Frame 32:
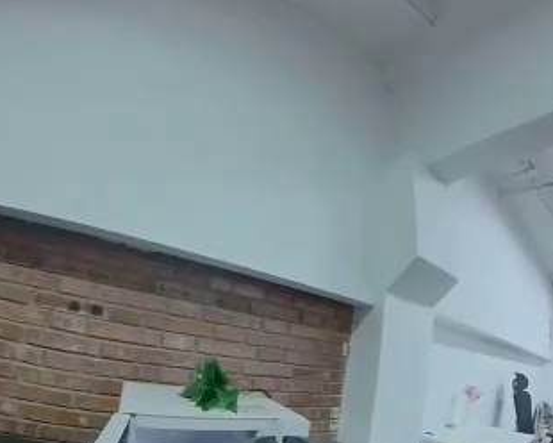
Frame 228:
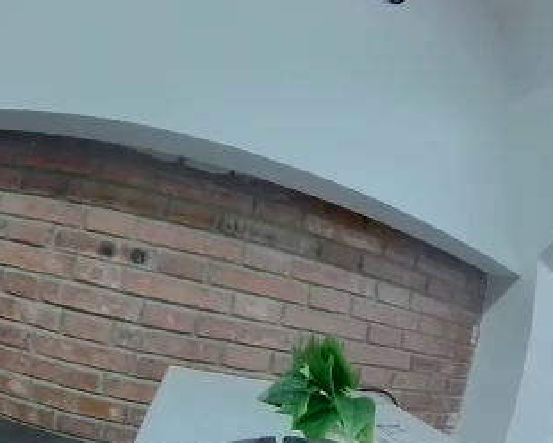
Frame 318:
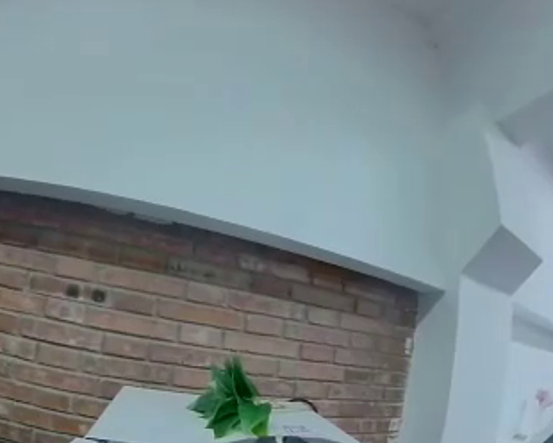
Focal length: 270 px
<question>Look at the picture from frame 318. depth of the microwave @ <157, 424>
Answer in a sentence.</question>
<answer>The camera is separated from the microwave @ <157, 424> by 0.31m.</answer>
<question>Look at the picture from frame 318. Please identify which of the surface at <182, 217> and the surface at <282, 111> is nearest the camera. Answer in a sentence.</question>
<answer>When the surface at <182, 217> and the surface at <282, 111> are compared by distance to the camera, the closer is the surface at <182, 217>.</answer>
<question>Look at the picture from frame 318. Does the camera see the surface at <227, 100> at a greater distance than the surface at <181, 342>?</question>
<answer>yes</answer>
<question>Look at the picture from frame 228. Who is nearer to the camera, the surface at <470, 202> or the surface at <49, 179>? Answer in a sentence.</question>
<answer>Comparing the surface at <470, 202> and the surface at <49, 179>, the smaller distance from the camera belongs to the surface at <49, 179>.</answer>
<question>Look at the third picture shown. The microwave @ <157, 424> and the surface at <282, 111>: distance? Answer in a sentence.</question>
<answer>The Euclidean distance from the microwave @ <157, 424> to the surface at <282, 111> measures 0.84m.</answer>
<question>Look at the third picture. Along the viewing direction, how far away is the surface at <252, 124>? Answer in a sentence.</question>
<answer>The photo places the surface at <252, 124> at a depth of 0.78m.</answer>
